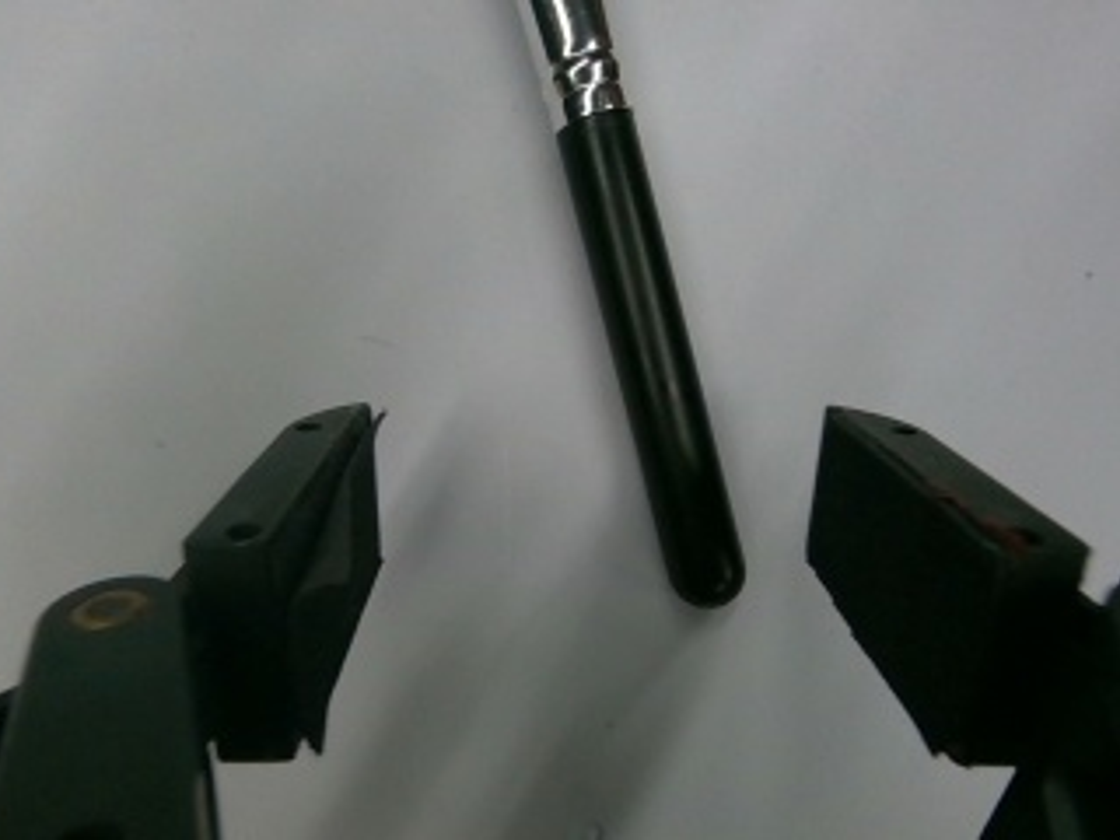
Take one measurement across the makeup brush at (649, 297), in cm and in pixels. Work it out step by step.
True size ≈ 1.1 cm
Endpoints: (602, 309), (677, 290)
Apparent size = √((677 - 602)² + (309 - 290)²) = 77 px
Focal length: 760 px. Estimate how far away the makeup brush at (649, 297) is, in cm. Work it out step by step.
Depth = focal length · true size / apparent size = 760 · 1.1 / 77 = 10.9 cm
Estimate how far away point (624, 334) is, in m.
0.113
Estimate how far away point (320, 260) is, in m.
0.116
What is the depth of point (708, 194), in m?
0.120
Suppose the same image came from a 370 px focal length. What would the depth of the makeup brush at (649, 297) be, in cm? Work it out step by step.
Depth = focal length · true size / apparent size = 370 · 1.1 / 77 = 5.3 cm
